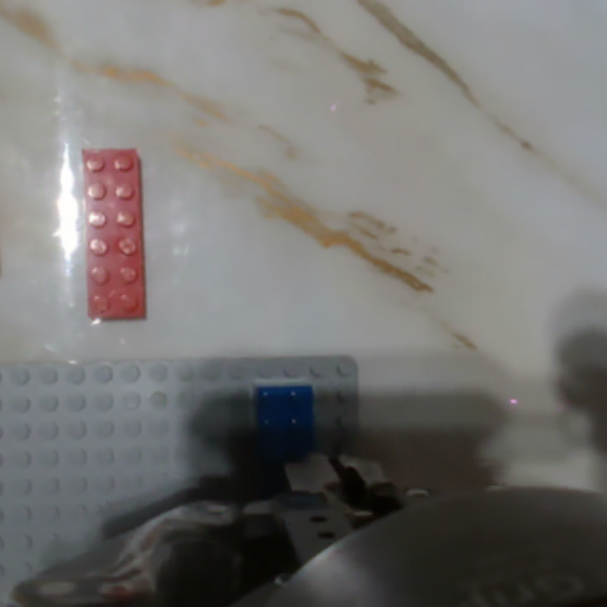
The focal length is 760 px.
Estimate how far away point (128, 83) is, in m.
0.226
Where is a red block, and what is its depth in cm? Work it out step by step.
Pixel: (110, 166)
Edge pixels: (111, 151), (117, 318)
Apparent span = √((117 - 111)² + (318 - 151)²) = 167 px
True span ≈ 4.8 cm
Depth = focal length × true span / apparent span = 760 × 4.8 / 167 = 21.8 cm
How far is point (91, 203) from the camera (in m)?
0.221
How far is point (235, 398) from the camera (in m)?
0.225
